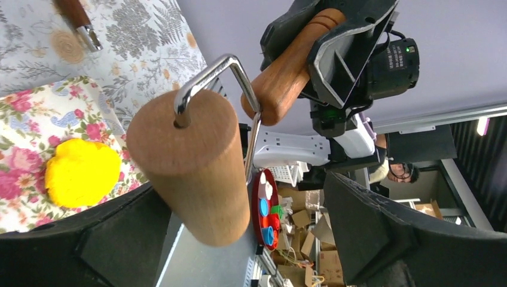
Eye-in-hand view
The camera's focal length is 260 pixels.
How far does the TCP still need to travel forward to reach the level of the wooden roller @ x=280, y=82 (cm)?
approximately 4.7 cm
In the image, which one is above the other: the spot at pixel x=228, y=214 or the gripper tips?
the gripper tips
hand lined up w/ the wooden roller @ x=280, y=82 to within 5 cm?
yep
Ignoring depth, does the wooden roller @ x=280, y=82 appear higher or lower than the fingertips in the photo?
higher
